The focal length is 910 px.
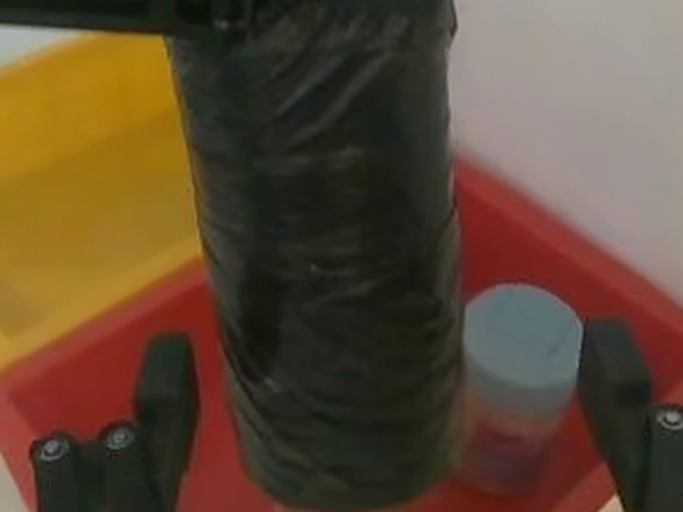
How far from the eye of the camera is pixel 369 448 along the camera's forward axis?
0.549 ft

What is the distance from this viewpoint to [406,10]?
0.139 m

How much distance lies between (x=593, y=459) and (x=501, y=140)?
5.96 inches

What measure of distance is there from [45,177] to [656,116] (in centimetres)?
32.6

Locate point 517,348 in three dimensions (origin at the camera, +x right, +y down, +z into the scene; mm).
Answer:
(66, 34, 343)

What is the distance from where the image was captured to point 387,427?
16.6 centimetres

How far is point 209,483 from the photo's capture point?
387mm

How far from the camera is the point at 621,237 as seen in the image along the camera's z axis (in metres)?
0.403

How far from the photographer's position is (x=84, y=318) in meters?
0.357

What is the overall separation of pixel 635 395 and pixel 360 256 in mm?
50

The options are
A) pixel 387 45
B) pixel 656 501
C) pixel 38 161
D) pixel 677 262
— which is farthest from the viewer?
pixel 38 161

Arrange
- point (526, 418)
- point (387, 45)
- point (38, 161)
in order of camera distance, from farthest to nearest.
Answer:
point (38, 161) > point (526, 418) > point (387, 45)

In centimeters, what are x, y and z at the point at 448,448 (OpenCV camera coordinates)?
(2.0, 3.6, 17.7)

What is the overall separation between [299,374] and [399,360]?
0.060 ft

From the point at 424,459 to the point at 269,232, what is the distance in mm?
53

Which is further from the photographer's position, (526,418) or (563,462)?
(563,462)

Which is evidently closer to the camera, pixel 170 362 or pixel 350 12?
pixel 350 12

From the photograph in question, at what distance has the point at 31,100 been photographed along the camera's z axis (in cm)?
48.2

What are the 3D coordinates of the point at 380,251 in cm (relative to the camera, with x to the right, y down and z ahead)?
(0.7, -0.1, 15.8)

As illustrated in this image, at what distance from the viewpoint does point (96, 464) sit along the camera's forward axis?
131 millimetres

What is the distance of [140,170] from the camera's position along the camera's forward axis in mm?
517

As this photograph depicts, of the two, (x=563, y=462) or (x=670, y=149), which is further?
(x=563, y=462)
